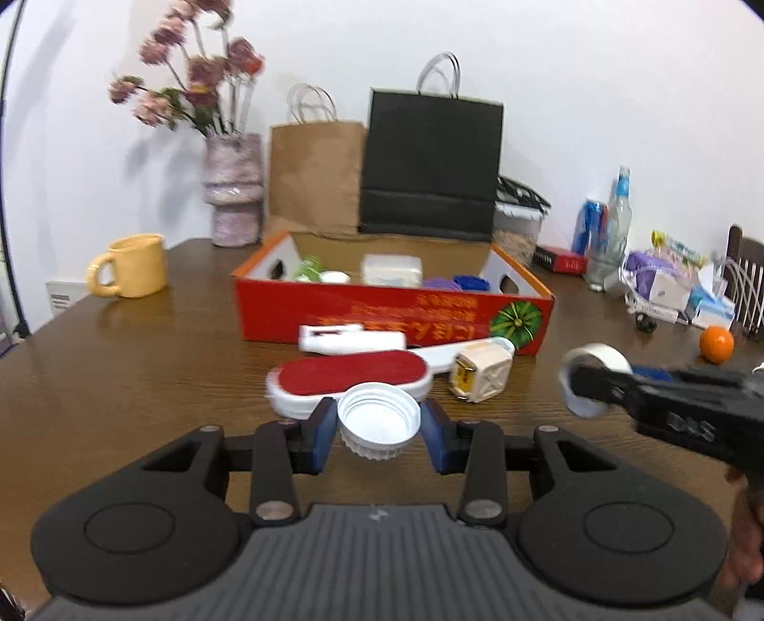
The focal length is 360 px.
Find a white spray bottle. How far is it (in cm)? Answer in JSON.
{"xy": [351, 339], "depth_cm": 32.8}
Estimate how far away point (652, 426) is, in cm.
10.3
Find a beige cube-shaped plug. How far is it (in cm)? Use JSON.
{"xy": [482, 380], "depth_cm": 28.5}
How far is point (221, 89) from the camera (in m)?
0.566
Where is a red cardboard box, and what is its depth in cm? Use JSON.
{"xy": [392, 318], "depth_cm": 34.4}
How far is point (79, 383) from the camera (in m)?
0.257
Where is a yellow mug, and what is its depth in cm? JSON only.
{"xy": [132, 273], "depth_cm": 42.3}
